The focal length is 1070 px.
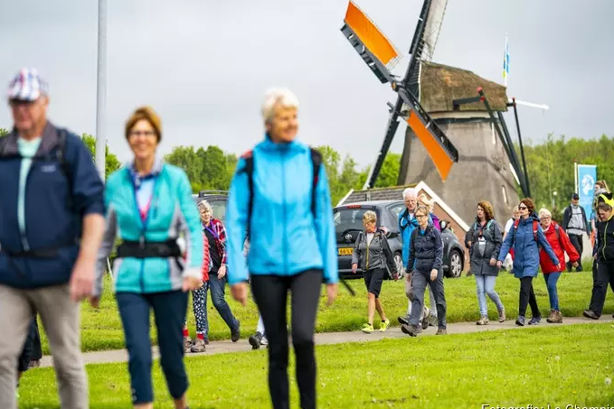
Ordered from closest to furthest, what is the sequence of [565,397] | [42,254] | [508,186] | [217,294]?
[42,254]
[565,397]
[217,294]
[508,186]

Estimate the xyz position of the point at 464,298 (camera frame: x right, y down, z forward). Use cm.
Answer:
(319, 191, 2178)

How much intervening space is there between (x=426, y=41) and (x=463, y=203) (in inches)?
282

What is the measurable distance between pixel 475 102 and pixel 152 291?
4072cm

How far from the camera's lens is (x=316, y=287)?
6.82 m

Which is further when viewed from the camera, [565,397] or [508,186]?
[508,186]

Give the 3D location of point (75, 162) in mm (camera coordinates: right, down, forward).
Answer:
(-1310, -235, 6059)

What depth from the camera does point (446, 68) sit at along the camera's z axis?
46427mm

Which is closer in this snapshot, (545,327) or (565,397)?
(565,397)

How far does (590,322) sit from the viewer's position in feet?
58.3

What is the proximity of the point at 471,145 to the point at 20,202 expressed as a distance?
41530 millimetres

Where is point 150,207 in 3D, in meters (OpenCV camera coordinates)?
(-0.94, 0.02, 6.47)

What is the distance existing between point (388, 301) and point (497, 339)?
20.9 feet

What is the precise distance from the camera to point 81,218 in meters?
6.18

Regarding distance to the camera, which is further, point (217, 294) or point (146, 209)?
point (217, 294)

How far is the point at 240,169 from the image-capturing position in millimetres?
6889

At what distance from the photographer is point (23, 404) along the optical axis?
911 cm

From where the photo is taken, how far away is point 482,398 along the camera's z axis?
8904 mm

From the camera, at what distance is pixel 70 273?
6.01 meters

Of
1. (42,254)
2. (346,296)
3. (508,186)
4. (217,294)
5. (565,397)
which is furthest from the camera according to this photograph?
(508,186)

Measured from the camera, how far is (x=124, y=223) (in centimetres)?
649

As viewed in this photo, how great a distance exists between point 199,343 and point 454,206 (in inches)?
1319

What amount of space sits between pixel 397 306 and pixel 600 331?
549cm
